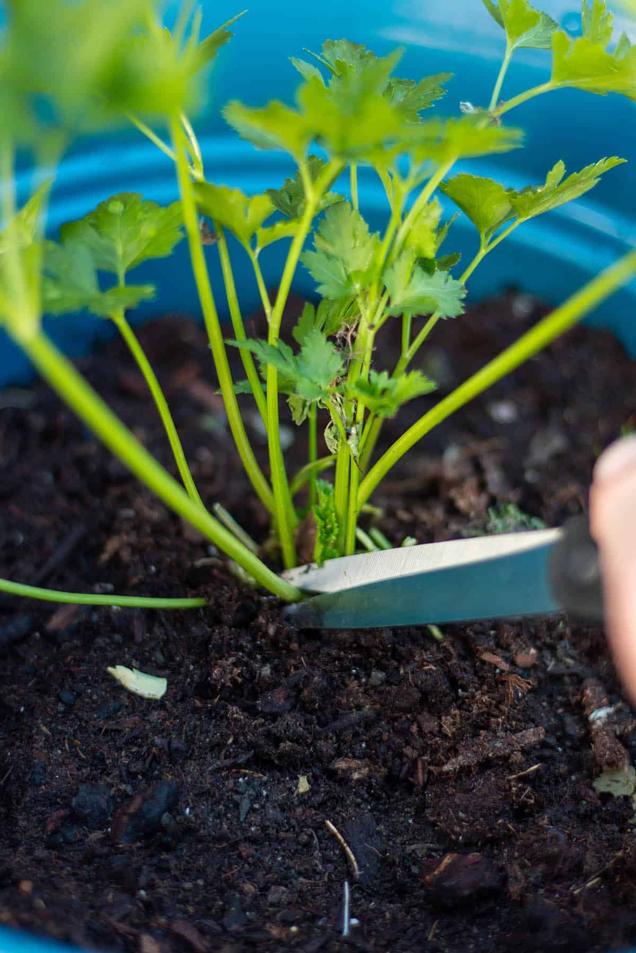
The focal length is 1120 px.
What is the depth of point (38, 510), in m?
0.391
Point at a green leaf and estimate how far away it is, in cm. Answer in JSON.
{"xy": [389, 88], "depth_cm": 28.0}
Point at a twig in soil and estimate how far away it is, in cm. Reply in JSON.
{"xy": [492, 749], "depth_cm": 31.1}
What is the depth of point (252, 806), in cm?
30.8
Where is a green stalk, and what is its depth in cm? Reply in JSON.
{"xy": [273, 375], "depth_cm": 29.0}
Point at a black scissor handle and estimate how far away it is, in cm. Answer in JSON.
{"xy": [577, 572], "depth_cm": 26.0}
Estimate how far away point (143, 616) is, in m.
0.348
